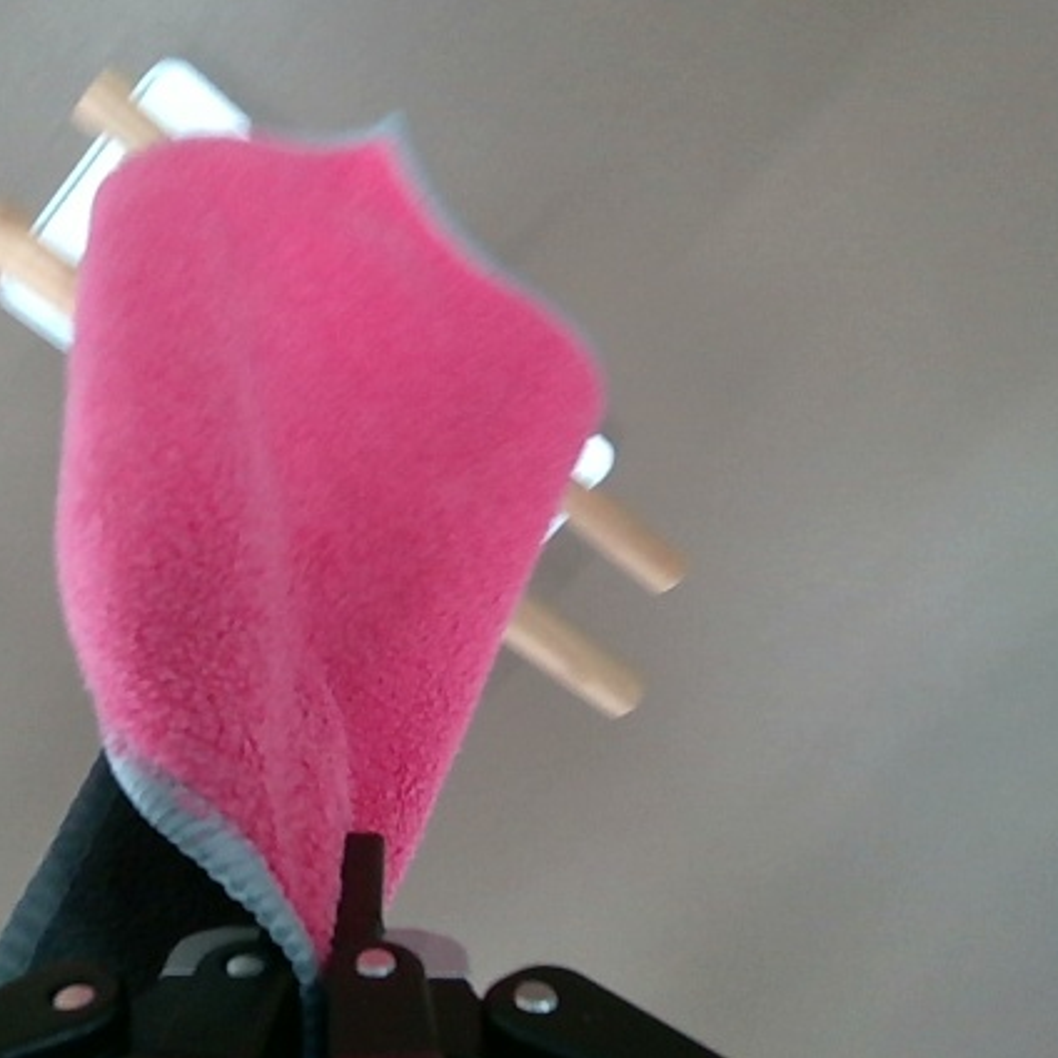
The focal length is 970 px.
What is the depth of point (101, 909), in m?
0.143
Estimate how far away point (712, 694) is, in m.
0.478
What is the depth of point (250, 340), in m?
0.194
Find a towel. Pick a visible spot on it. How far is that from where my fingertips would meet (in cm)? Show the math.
Where the fingertips would meet: pixel (333, 888), depth ≈ 16.4 cm
Towel: pixel (328, 422), depth ≈ 20.0 cm
Forward = object depth − fingertip depth = 20.0 − 16.4 = 3.6 cm
Right of the fingertips ≈ -0.3 cm
Down from the fingertips ≈ -8.3 cm
Total distance = √(forward² + right² + down²) = √(3.6² + (-0.3)² + (-8.3)²) = 9.1 cm
